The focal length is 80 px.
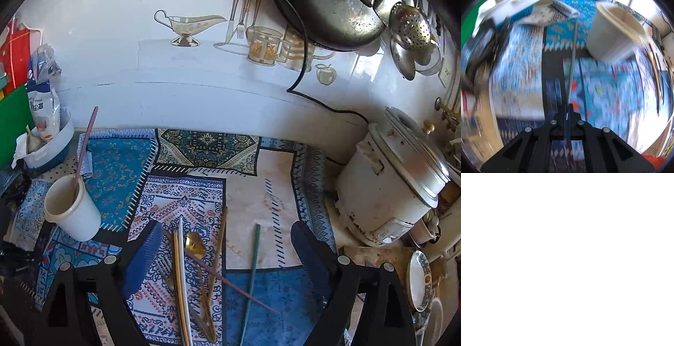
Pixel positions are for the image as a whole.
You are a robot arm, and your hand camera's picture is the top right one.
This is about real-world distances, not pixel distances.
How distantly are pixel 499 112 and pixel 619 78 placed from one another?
0.820ft

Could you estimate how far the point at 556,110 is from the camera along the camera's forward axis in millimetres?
123

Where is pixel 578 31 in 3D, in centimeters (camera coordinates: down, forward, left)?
(-12.0, 15.3, -2.5)

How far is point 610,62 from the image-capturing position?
0.135 m

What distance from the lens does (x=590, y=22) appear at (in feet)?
0.536

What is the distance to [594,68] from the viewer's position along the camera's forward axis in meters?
0.139

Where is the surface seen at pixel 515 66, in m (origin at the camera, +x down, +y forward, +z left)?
(-0.037, 0.131, 0.099)

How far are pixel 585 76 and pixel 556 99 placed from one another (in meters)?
0.060

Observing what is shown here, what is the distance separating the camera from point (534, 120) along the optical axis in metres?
0.118

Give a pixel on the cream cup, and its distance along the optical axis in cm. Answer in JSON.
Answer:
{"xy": [614, 33], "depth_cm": 6.9}

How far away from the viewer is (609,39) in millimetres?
82

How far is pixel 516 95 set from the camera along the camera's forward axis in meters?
0.122

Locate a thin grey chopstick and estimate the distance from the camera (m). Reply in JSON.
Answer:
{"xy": [573, 56], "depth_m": 0.141}

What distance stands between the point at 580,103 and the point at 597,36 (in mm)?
107

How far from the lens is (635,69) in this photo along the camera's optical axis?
14.9 cm

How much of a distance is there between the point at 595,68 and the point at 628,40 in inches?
3.19

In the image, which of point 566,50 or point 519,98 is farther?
point 566,50
